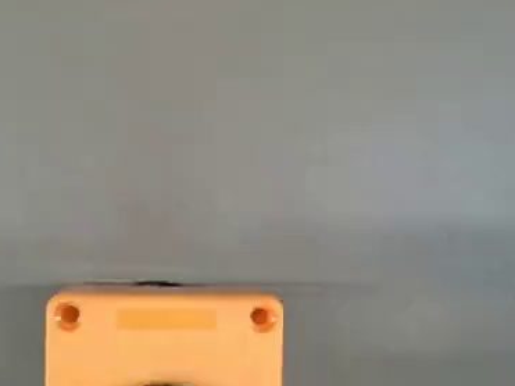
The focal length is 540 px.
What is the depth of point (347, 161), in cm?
23.6
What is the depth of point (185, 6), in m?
0.230
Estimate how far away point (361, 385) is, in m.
0.239
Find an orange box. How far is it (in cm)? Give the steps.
Location: (161, 360)
Edge pixels: (45, 379), (282, 379)
Span in the image = 282 - 45 = 237 px
True span ~ 7.5 cm
Depth = focal length * true span / span in the image = 540 * 7.5 / 237 = 17.1 cm
